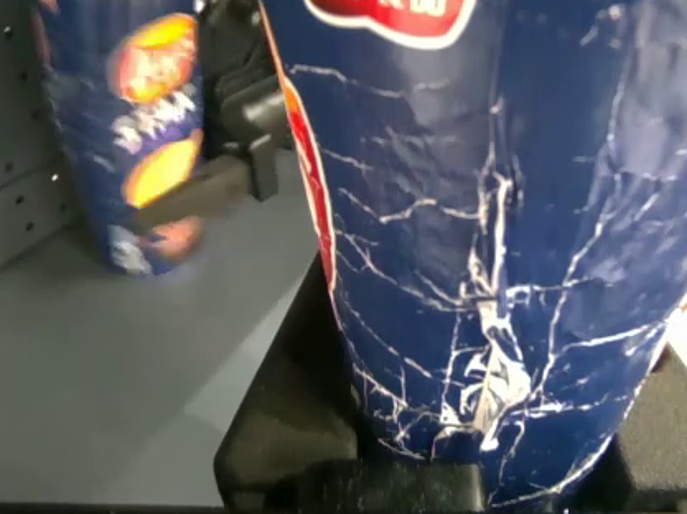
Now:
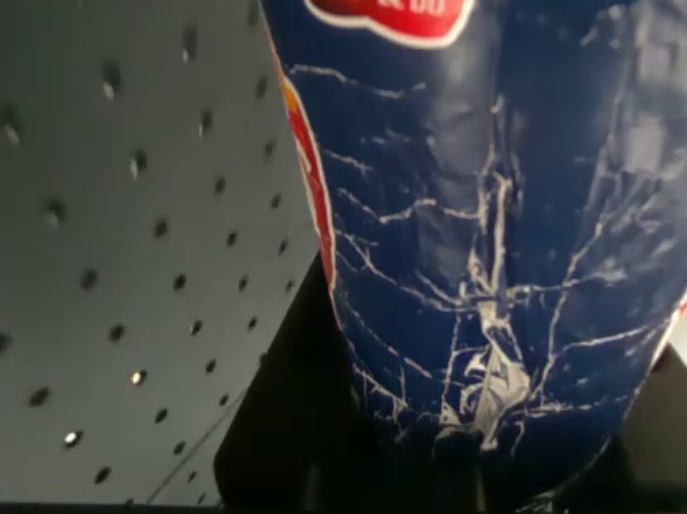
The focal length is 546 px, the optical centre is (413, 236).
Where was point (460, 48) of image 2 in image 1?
moved
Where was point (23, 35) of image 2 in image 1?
out of view
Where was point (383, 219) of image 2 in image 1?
on the gripper
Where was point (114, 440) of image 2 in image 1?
out of view
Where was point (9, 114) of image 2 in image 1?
out of view
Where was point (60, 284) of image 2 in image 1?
out of view
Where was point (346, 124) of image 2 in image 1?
on the gripper
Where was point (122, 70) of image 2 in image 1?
out of view
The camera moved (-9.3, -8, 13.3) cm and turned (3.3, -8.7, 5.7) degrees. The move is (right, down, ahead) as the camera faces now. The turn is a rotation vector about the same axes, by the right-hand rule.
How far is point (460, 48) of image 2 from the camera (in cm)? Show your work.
Match in image 1: it moved, so can't triangulate
Depth by eye ~ 4.0 cm
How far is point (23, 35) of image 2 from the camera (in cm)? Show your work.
Match in image 1: out of view, so can't triangulate
Depth by eye ~ 10.2 cm
